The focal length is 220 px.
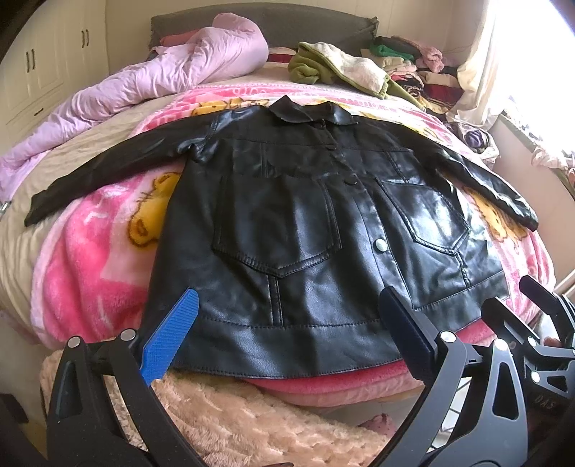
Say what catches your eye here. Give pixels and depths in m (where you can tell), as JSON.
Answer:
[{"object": "pink cartoon blanket", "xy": [97, 259], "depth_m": 0.187}, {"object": "black leather jacket", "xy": [306, 230], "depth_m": 0.231}, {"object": "fluffy beige blanket", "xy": [230, 420]}]

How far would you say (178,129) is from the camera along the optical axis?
0.355 metres

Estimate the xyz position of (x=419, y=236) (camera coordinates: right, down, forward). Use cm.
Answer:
(16.5, 0.9, 24.3)

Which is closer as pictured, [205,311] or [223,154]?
[205,311]

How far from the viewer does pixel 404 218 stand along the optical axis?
0.851 feet

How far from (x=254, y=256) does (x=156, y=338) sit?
0.139 metres

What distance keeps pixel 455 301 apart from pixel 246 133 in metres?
0.417

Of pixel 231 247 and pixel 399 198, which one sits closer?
pixel 231 247

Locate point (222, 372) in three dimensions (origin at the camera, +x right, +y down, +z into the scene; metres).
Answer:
(-0.046, 0.102, 0.130)

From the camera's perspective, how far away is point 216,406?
0.118 m

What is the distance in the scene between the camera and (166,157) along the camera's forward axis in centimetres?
29.9

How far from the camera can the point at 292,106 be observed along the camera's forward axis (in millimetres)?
451

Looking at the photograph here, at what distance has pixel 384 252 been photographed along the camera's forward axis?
0.742 feet

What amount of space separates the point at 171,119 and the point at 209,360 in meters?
0.535

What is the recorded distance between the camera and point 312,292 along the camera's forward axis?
19.1 centimetres

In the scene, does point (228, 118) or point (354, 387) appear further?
point (228, 118)

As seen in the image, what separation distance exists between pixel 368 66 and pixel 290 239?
109.1cm

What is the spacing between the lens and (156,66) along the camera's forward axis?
578 millimetres
